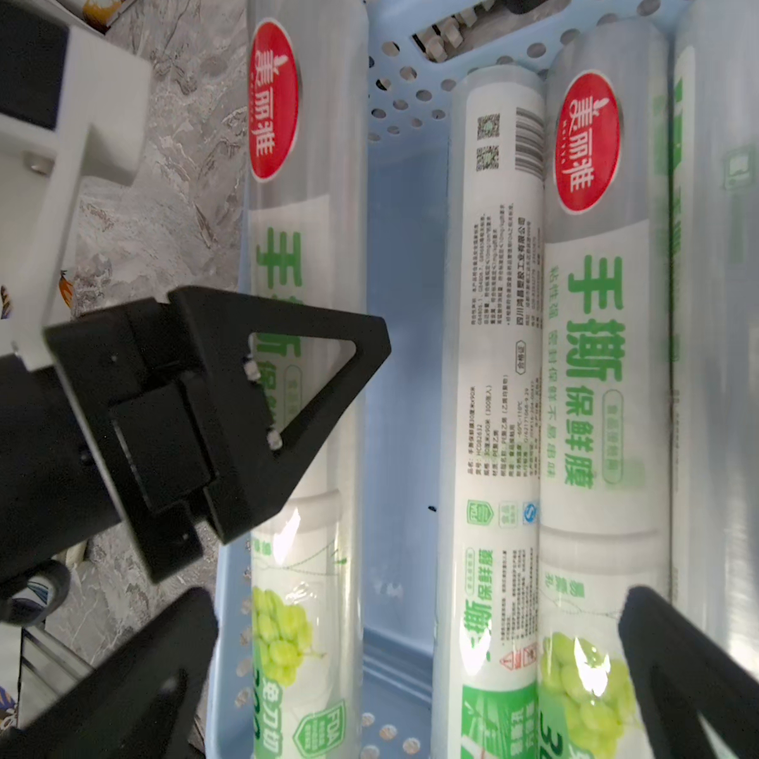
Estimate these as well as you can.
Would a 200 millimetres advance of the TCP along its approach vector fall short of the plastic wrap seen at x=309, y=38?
no
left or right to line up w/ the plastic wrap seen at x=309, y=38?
left
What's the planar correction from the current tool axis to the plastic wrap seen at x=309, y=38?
47 millimetres to the left / 123 millimetres up
